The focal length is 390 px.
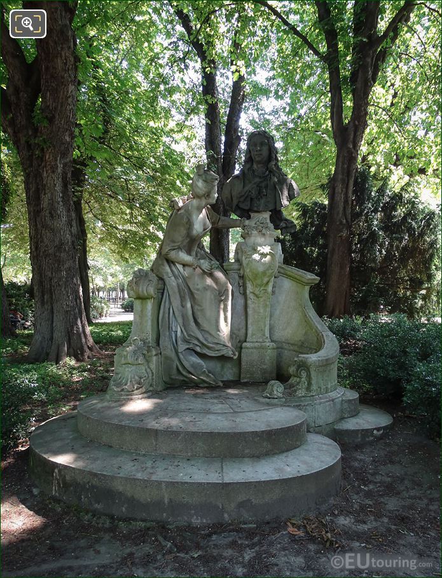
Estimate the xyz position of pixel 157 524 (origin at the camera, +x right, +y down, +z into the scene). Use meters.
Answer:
(-0.47, 1.75, 2.90)

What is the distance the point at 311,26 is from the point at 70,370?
394 inches

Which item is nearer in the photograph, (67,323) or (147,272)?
(147,272)

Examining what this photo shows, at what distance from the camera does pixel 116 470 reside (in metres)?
3.10

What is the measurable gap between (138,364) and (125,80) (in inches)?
400

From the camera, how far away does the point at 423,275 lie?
37.0 feet

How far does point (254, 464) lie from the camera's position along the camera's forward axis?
3.21 metres

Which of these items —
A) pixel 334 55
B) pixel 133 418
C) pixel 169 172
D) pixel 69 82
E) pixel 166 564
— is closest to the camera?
pixel 166 564

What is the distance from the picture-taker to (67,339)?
27.5 ft

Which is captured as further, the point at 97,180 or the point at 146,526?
the point at 97,180

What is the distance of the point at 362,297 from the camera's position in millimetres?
11625

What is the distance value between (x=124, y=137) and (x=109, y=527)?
35.9 ft

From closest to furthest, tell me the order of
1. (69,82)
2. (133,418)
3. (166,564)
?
(166,564)
(133,418)
(69,82)

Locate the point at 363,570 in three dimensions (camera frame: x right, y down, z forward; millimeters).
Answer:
(898, 1777, 2475)

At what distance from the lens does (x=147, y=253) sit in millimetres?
17312

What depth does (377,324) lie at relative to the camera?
7215mm

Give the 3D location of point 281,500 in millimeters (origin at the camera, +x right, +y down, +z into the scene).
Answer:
(461, 1610, 2992)

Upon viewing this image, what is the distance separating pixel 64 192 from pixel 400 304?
9.38 metres

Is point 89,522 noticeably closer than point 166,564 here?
No

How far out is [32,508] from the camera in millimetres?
3191

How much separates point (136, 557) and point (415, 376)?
12.3ft

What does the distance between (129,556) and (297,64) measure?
41.6 ft

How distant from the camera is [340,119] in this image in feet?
32.5
